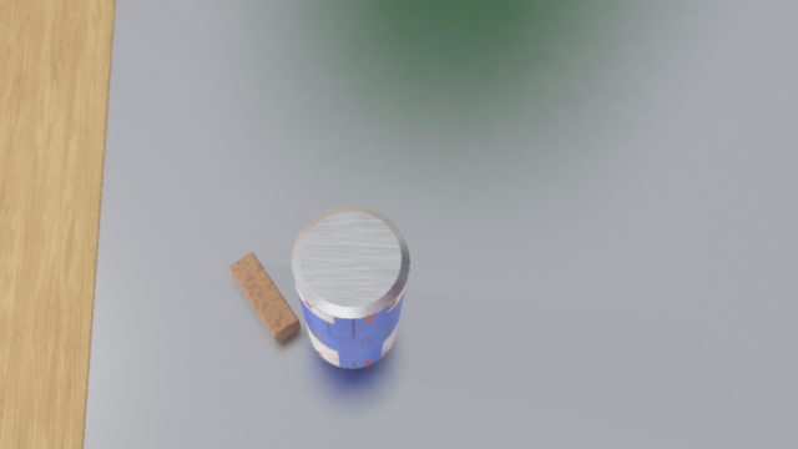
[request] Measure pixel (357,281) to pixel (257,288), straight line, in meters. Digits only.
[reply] 0.13
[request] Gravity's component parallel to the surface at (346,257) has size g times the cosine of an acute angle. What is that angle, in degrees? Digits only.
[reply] 90
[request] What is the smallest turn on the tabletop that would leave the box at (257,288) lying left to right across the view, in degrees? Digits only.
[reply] 54
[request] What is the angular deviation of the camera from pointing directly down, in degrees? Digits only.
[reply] 21
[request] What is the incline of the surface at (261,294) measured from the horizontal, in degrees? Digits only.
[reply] 0
